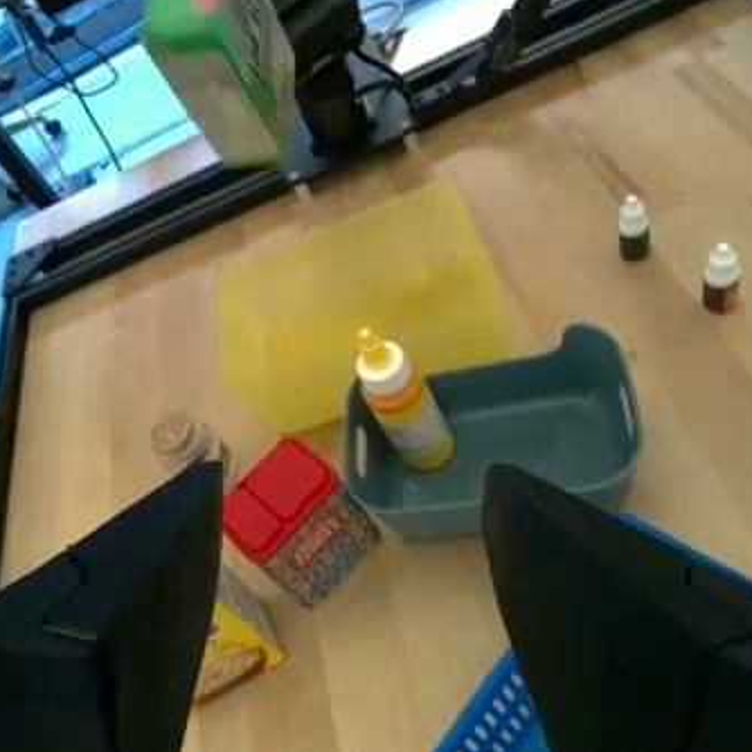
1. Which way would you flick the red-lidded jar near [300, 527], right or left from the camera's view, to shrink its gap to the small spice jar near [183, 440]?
Left
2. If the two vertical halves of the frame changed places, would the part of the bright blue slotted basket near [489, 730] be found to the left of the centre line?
Yes
